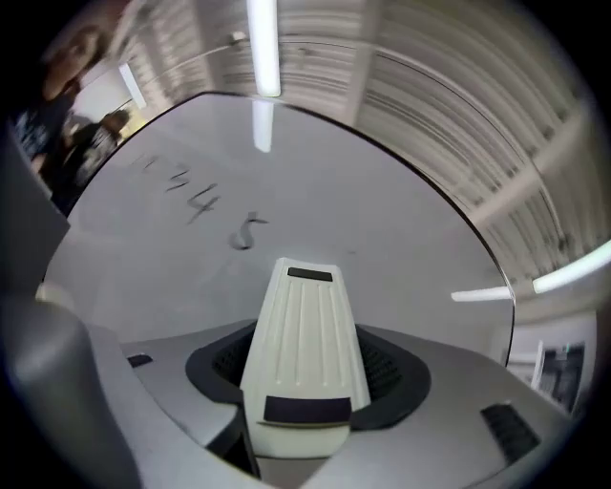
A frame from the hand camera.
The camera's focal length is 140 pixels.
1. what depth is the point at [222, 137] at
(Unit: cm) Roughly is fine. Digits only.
16
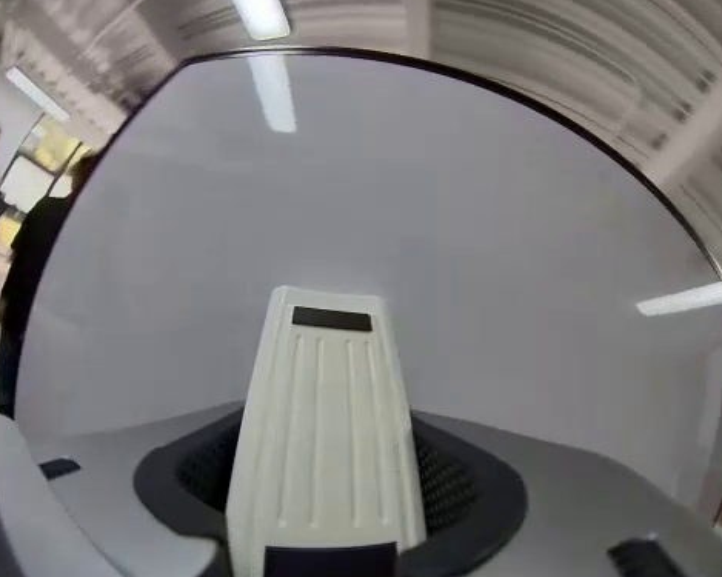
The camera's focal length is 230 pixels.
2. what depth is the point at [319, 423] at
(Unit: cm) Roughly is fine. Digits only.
8
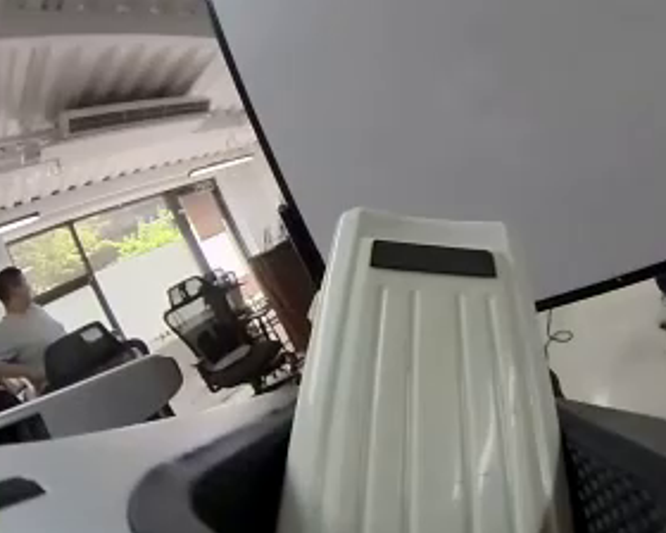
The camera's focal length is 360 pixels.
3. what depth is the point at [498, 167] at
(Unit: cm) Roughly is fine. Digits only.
44
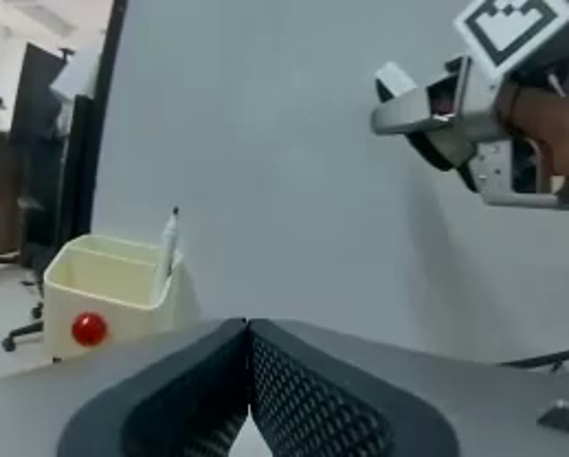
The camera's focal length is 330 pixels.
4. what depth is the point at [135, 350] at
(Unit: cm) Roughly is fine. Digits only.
9
